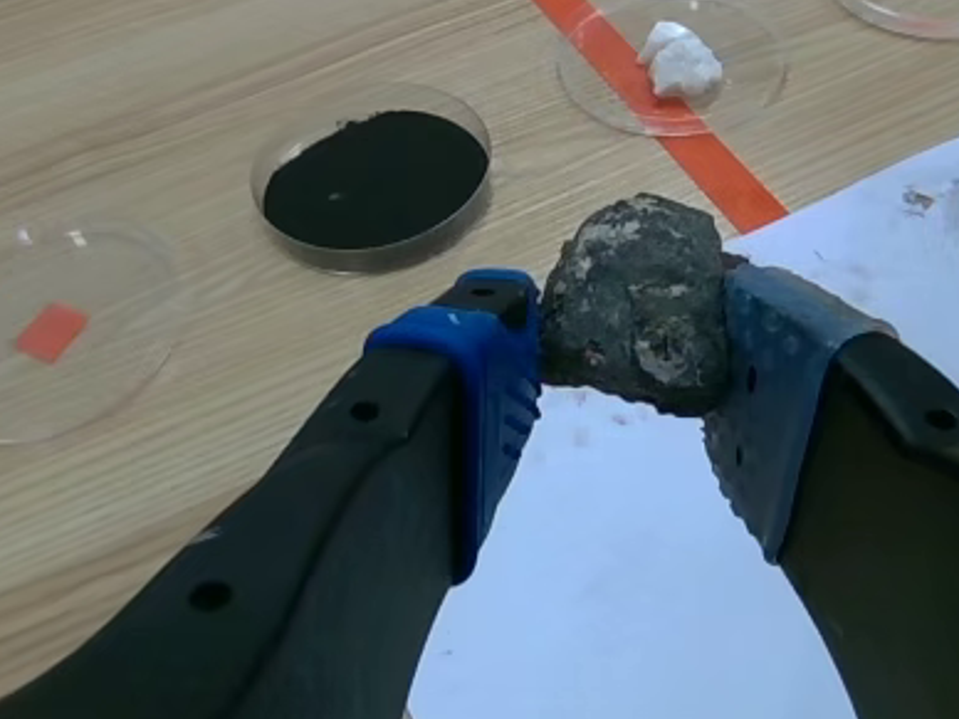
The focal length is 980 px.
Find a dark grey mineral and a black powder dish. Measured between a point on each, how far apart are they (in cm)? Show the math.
Dark grey mineral: at (633, 297), depth: about 13.6 cm
Black powder dish: at (381, 186), depth: about 35.6 cm
Gap across the image: about 8.3 cm
Depth gap = 35.6 - 13.6 = 22.0 cm
Distance = sqrt(gap across the image^2 + depth gap^2) = sqrt(8.3^2 + 22.0^2) = 23.5 cm
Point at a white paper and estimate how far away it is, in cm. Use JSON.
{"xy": [629, 695], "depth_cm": 24.4}
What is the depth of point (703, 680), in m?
0.244
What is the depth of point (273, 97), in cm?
40.0
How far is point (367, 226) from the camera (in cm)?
34.3
